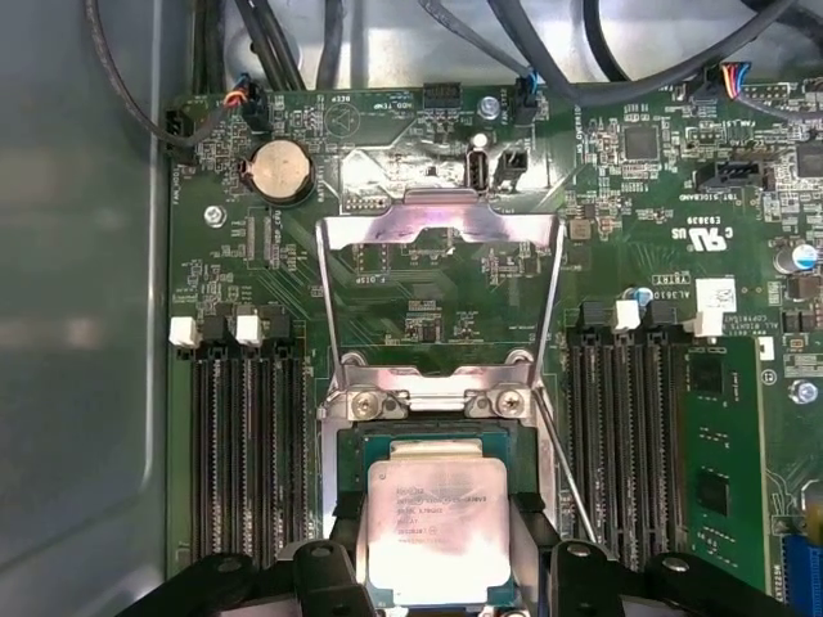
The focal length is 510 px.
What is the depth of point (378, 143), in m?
0.175
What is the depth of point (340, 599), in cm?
8.9
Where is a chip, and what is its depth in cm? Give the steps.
Location: (641, 147)
Edges: (641, 126), (641, 160)
Apparent size = 160 - 126 = 34 px
Real size ≈ 1.2 cm
Distance = focal length × real size / apparent size = 510 × 1.2 / 34 = 18.0 cm
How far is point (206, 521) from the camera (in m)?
0.166
